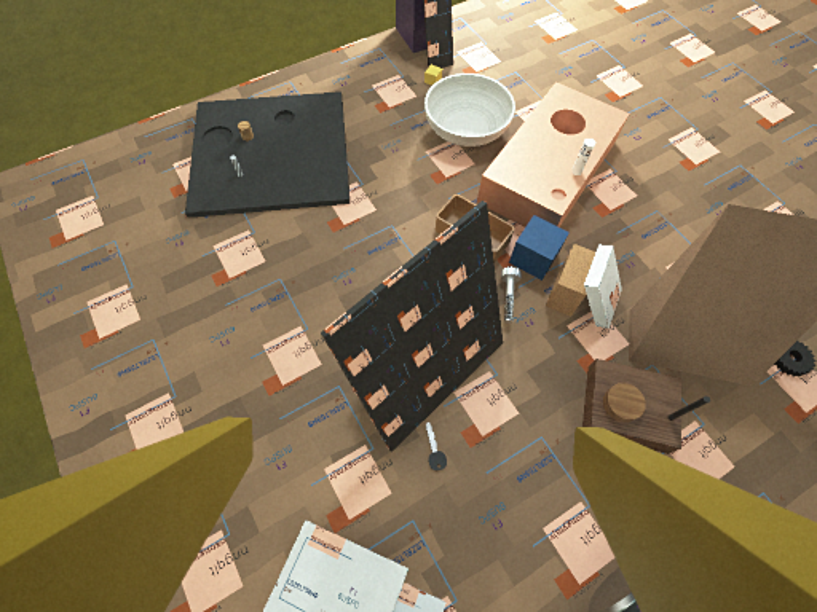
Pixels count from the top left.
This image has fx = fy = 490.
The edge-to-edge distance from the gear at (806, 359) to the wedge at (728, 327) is 0.024 meters.
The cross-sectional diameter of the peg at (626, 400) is 0.038 meters.
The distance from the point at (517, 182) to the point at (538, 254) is 0.103 meters.
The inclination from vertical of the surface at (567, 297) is 1 deg.
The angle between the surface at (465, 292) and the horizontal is 72 deg.
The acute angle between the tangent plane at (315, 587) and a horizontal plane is 9 deg.
